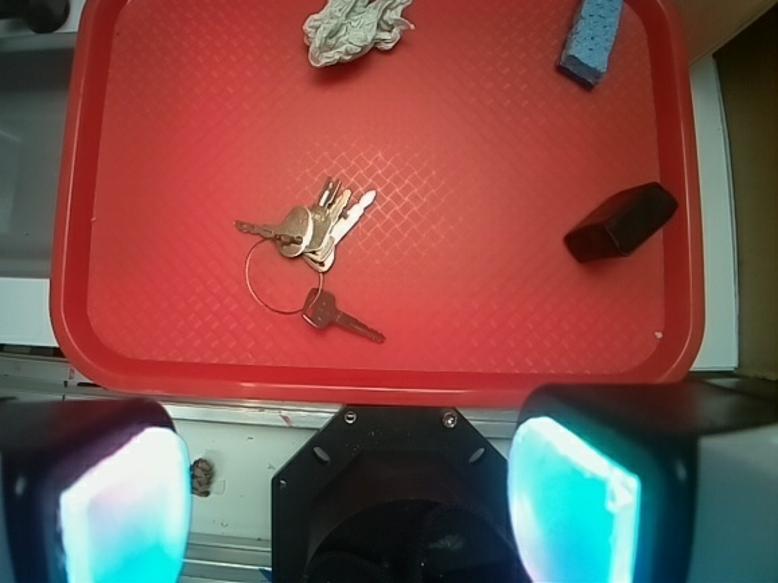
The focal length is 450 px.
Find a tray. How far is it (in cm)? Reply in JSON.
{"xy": [128, 140], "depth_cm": 29.8}
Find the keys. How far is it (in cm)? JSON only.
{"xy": [307, 240], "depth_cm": 28.4}
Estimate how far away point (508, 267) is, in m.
0.284
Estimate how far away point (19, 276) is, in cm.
30.2
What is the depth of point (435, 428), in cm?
26.2
